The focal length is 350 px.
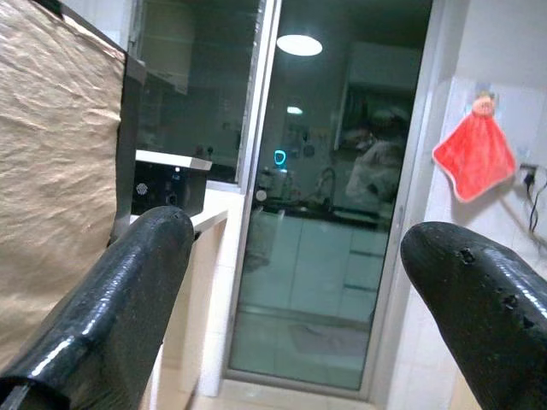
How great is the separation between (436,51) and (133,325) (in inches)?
49.35

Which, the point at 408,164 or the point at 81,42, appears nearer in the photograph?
the point at 81,42

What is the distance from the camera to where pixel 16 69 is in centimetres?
33.7

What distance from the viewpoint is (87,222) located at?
1.582 ft

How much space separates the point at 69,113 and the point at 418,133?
1.01 m

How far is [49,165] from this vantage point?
39.6cm

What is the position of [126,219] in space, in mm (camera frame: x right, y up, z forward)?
(-249, -34, 601)

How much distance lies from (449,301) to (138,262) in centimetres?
7.0

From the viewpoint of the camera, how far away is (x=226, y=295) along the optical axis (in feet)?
4.15

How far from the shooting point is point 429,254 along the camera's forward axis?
0.09 m

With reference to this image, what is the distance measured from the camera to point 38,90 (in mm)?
366

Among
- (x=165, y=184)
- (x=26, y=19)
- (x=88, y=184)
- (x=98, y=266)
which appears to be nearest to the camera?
(x=98, y=266)

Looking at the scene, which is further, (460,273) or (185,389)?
(185,389)

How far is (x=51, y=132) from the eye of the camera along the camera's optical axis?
393 millimetres

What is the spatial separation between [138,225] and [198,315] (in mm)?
1088

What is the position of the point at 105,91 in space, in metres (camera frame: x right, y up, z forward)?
(-0.231, 0.152, 0.487)

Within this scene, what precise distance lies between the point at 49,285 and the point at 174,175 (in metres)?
0.48

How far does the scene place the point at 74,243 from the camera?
0.46 m

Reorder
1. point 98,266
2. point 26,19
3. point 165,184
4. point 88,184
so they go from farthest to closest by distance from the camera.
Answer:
point 165,184
point 88,184
point 26,19
point 98,266

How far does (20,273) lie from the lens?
0.38 metres

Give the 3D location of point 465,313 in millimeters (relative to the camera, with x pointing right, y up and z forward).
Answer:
(43, -25, 77)

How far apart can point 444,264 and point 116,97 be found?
0.54 m

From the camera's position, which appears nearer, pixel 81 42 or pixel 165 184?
pixel 81 42
